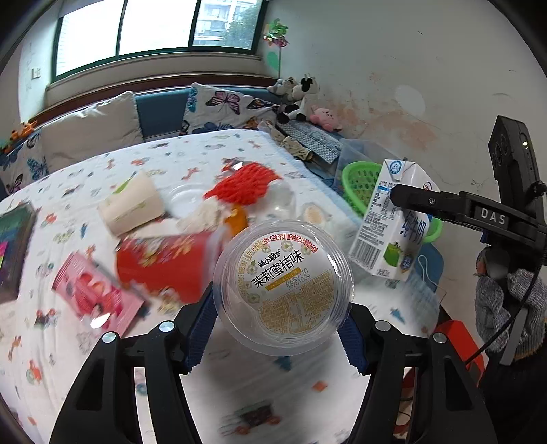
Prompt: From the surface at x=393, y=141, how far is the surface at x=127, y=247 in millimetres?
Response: approx. 1214 millimeters

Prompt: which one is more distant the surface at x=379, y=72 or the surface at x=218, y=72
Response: the surface at x=218, y=72

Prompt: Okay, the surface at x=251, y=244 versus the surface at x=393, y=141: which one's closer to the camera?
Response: the surface at x=251, y=244

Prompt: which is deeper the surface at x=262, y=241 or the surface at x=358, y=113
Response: the surface at x=358, y=113

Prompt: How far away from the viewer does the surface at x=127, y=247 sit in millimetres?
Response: approx. 171 millimeters

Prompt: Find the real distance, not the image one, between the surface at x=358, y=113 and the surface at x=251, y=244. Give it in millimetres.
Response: approx. 1297 millimeters

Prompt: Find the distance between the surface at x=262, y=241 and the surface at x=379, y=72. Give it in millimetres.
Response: approx. 1296 millimeters

